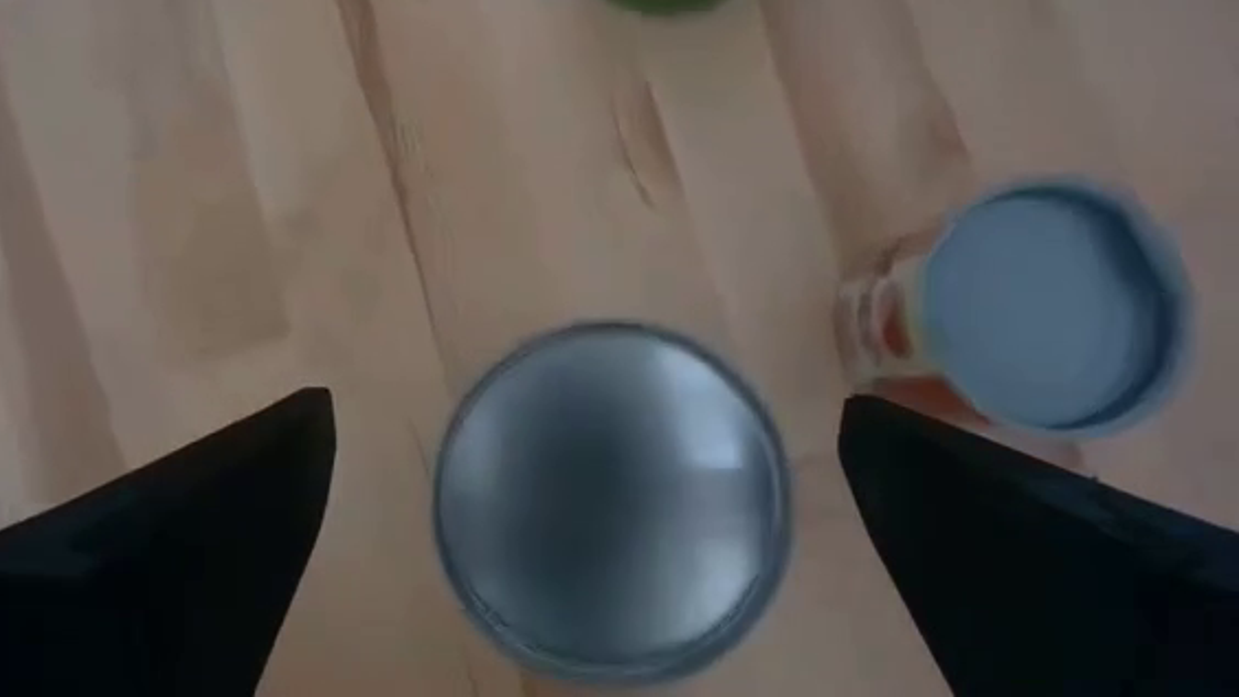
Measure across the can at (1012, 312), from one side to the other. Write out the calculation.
Real span ≈ 6.0 cm
Opposite edges: (1012, 187), (1012, 425)
Apparent span = 425 - 187 = 238 px
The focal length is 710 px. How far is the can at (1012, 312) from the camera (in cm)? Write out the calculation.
Distance from the camera = focal length × real span / apparent span = 710 × 6.0 / 238 = 17.9 cm
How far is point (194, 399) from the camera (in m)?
0.23
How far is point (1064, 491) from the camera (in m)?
0.07
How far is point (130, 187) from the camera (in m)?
0.24
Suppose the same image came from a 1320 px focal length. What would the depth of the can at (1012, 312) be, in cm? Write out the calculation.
Distance from the camera = focal length × real span / apparent span = 1320 × 6.0 / 238 = 33.3 cm
